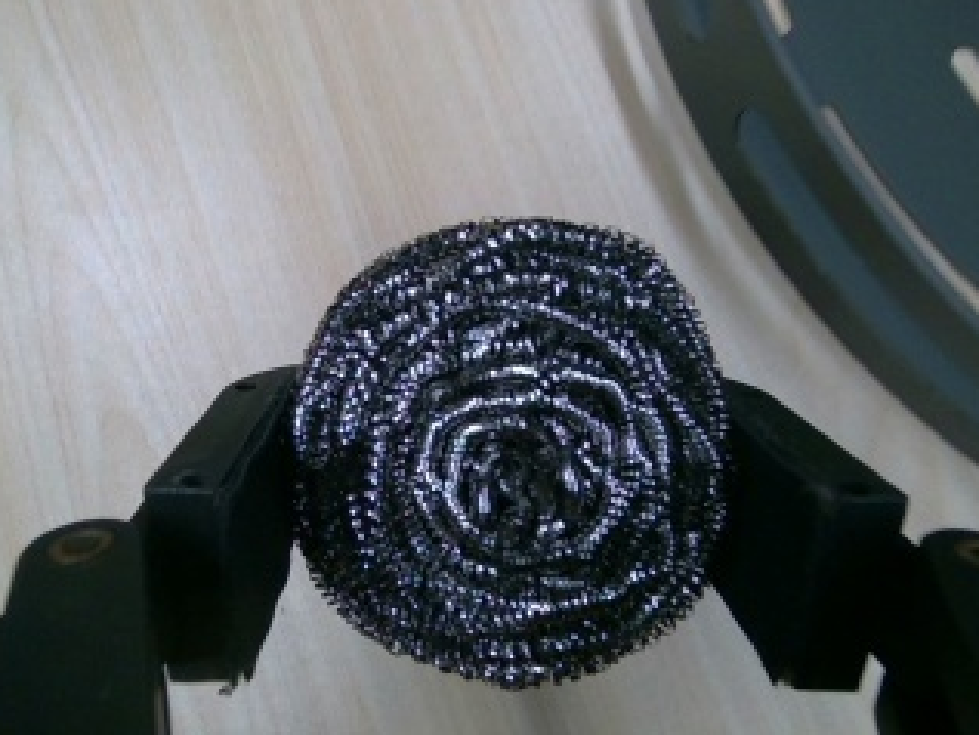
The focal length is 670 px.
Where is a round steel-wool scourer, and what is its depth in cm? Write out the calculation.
Position in the image: (511, 412)
Edges: (298, 453), (724, 453)
Apparent span = 724 - 298 = 426 px
True span: about 4.6 cm
Depth = focal length * true span / apparent span = 670 * 4.6 / 426 = 7.2 cm
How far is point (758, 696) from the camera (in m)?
0.161
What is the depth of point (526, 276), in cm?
7.0
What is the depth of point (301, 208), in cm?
17.2
